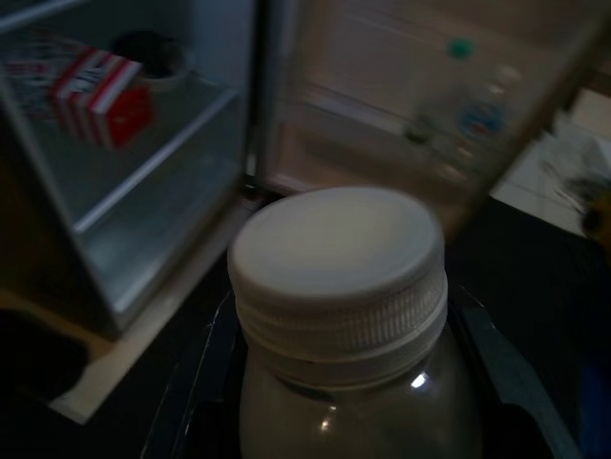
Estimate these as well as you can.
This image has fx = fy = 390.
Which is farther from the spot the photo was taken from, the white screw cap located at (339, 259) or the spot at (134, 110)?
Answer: The spot at (134, 110) is more distant.
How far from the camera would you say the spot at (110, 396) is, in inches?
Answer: I'd estimate 22.3 inches.
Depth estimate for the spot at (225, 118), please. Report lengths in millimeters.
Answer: Roughly 609 millimeters.
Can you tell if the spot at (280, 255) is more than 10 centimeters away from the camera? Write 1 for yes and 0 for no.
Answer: 0
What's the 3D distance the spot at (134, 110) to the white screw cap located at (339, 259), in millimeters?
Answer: Best guess: 527 millimeters.
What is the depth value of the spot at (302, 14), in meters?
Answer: Roughly 0.482 meters from the viewpoint.
